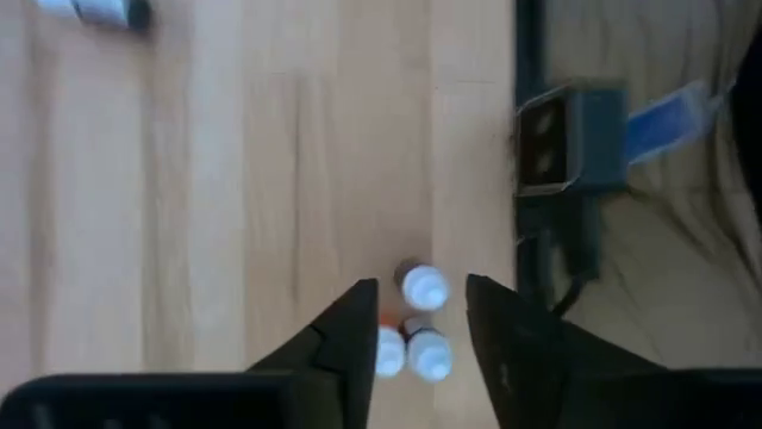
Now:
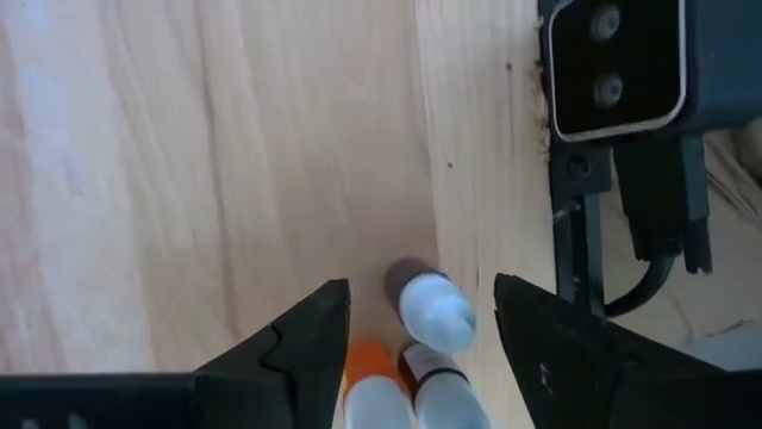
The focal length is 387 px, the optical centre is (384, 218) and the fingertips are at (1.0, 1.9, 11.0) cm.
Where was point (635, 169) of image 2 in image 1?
[561, 213]
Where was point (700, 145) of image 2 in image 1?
[594, 201]
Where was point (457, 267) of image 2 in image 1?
[444, 263]
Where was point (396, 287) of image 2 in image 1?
[401, 276]
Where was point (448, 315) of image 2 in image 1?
[433, 293]
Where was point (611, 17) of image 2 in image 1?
[546, 121]
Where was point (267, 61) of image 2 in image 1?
[335, 126]
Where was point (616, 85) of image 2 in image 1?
[546, 160]
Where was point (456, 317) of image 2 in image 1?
[438, 294]
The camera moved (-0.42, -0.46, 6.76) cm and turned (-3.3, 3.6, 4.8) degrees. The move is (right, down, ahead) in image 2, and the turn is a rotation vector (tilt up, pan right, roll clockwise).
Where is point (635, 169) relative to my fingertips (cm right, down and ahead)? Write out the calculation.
Match in image 1: (561, 213)
Lens distortion: small
With the camera's turn undone = (561, 213) rotated by (3.3, -3.6, -4.8) degrees = (531, 178)
Shift in x = 531 − 635 = -104 px
Pixels from centre = 531 − 384 = 147 px
Depth = (focal length × move right − pixels from centre × move ahead) / shift = (387 × (-0.42) − 147 × 6.76) / (-104) = (-162.54 − 993.72) / (-104) = -1156.26 / (-104) = 11.1 cm
Right of the camera = (x − centre x) × depth / focal length = (635 − 384) × 11.1 / 387 = 7.2 cm
Down from the camera = (y − centre y) × depth / focal length = (169 − 218) × 11.1 / 387 = -1.4 cm
From the fingertips = (right, down, depth) − fingertips = (7.2, -1.4, 11.1) − (1.0, 1.9, 11.0) = (6.2, -3.3, 0.1) cm
If I closed now, would that point be between the fingertips? no
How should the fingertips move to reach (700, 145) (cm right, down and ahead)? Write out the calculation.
Match in image 1: (594, 201)
Lens distortion: small
With the camera's turn undone = (594, 201) rotated by (3.3, -3.6, -4.8) degrees = (562, 163)
Shift in x = 562 − 700 = -138 px
Pixels from centre = 562 − 384 = 178 px
Depth = (focal length × move right − pixels from centre × move ahead) / shift = (387 × (-0.42) − 178 × 6.76) / (-138) = (-162.54 − 1203.28) / (-138) = -1365.82 / (-138) = 9.9 cm
Right of the camera ≈ 8.2 cm
Down from the camera ≈ -1.9 cm
From the fingertips = (right, down, depth) − fingertips = (8.2, -1.9, 9.9) − (1.0, 1.9, 11.0) = (7.2, -3.8, -1.1) cm
If I closed now, would that point be between the fingertips? no
